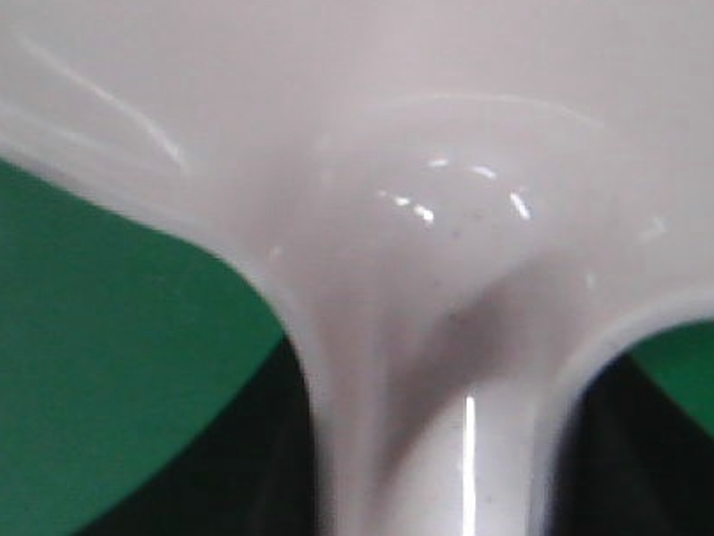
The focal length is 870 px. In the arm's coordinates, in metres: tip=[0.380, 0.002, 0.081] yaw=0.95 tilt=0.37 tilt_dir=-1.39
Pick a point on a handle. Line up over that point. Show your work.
Handle: pixel (430, 474)
Going straight down, the gripper lands at: (441, 368)
Error right in the image ≈ 0.003 m
Error up in the image ≈ 0.002 m
Image right, in the arm's axes = (cos(yaw), sin(yaw)) = (cos(0.95), sin(0.95)) = (0.582, 0.813)
Image up, in the arm's axes = (-sin(yaw), cos(yaw)) = (-0.813, 0.582)
Move = error right × image right + error up × image up = 0.003 × (0.582, 0.813) + 0.002 × (-0.813, 0.582) = (0.000, 0.004) m
Target = tip + move = (0.380, 0.002) + (0.000, 0.004) = (0.380, 0.006) m
Distance to move = √(0.000² + 0.004²) = 0.004 m
Lined up before the move (within 0.02 m)? 0.004 < 0.02, so yes
